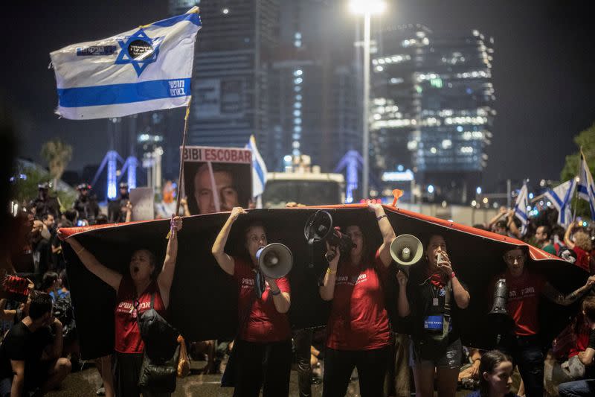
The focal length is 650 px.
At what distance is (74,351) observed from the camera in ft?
29.2

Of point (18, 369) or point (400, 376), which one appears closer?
point (18, 369)

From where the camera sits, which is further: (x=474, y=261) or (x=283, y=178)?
(x=283, y=178)

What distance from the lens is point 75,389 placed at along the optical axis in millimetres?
8172

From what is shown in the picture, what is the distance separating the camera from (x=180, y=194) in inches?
240

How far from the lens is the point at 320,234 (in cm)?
561

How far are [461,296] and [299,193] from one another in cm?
1049

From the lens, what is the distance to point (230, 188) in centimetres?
1016

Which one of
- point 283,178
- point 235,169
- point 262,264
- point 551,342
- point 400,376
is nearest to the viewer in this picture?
point 262,264

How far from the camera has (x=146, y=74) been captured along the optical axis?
22.9 feet

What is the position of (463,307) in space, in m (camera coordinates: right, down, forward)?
(1.46, 0.95, 5.71)

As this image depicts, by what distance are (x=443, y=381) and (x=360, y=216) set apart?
166 cm

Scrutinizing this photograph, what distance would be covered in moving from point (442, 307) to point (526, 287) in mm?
947

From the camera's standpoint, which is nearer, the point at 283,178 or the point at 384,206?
the point at 384,206

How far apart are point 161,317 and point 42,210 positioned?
10381 millimetres

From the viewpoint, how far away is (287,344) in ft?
18.2

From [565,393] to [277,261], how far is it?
321 centimetres

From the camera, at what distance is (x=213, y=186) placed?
9781 mm

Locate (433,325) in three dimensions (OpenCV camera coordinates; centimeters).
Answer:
(118, 110, 561)

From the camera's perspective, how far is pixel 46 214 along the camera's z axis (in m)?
13.6

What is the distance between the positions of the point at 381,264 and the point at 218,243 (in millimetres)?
1441

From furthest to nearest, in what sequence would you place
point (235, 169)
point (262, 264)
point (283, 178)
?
point (283, 178) > point (235, 169) > point (262, 264)

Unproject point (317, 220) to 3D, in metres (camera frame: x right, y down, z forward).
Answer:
(0.18, 0.19, 5.70)
